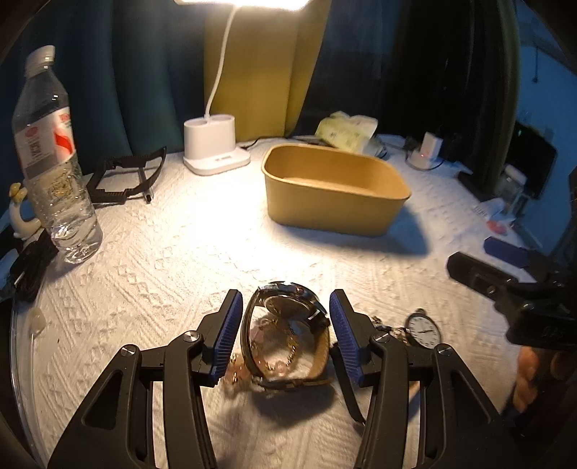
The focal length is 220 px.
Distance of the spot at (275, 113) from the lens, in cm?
approximately 41.5 cm

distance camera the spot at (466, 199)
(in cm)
approximately 35.4 cm

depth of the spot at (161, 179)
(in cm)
approximately 30.0 cm

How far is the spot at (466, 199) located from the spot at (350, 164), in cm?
approximately 30.2 cm

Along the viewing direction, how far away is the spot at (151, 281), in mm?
approximately 165 mm

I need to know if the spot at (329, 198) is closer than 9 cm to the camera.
nope

